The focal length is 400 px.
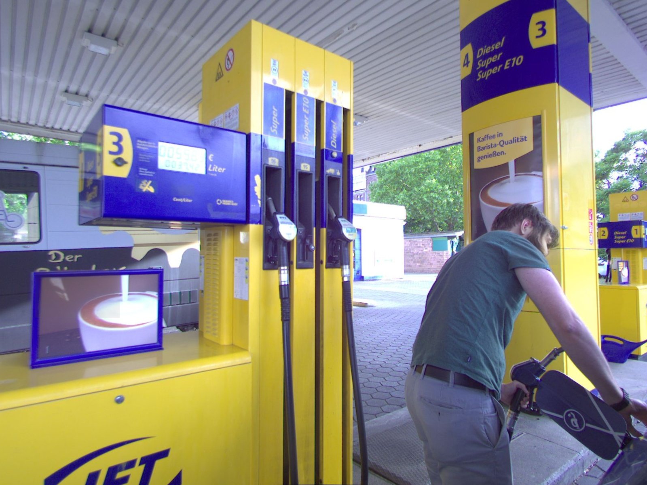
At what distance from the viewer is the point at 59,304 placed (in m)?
4.46

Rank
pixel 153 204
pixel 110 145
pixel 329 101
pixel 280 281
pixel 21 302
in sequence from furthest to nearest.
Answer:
1. pixel 280 281
2. pixel 21 302
3. pixel 329 101
4. pixel 110 145
5. pixel 153 204

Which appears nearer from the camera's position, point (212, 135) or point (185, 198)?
point (185, 198)

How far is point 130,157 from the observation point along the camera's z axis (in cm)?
140

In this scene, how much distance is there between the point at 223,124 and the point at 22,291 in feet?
13.1

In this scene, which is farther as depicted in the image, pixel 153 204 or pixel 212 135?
pixel 212 135

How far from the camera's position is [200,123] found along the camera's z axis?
131cm

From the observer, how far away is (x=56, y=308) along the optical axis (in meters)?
4.46

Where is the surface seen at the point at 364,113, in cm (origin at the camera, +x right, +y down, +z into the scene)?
(20, -58, 188)

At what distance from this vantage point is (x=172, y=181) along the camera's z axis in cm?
123

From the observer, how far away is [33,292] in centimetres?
433

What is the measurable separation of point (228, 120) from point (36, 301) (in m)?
4.16

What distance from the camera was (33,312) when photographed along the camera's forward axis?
4.33 meters

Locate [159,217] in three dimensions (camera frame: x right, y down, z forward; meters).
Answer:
(-0.57, -0.08, 1.40)

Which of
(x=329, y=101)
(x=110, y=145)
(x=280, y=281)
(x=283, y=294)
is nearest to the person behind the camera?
(x=110, y=145)

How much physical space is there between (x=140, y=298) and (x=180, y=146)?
421 centimetres

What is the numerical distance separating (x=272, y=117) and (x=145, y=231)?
3739mm

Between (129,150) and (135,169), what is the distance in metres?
0.22

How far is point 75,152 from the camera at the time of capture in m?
4.69

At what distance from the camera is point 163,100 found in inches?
45.6

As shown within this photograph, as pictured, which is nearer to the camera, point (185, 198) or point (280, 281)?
point (185, 198)

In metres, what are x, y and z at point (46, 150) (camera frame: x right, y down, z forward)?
(-3.14, -1.01, 4.56)

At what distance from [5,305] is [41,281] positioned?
0.38m
